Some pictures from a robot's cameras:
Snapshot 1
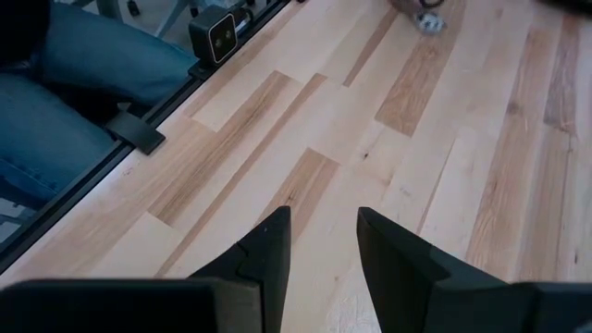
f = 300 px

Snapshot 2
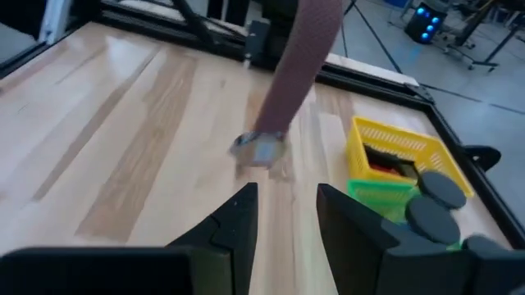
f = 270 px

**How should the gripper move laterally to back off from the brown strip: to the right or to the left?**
Right.

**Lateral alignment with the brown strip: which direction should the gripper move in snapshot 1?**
Right.

